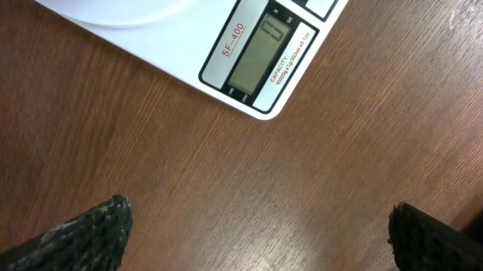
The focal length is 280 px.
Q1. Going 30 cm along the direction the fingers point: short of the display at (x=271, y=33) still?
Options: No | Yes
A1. No

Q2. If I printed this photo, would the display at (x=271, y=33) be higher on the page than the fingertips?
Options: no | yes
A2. yes

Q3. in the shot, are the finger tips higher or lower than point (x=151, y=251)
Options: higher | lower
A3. higher

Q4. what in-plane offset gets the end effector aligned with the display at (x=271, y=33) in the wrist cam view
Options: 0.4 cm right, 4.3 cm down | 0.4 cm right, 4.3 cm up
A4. 0.4 cm right, 4.3 cm up

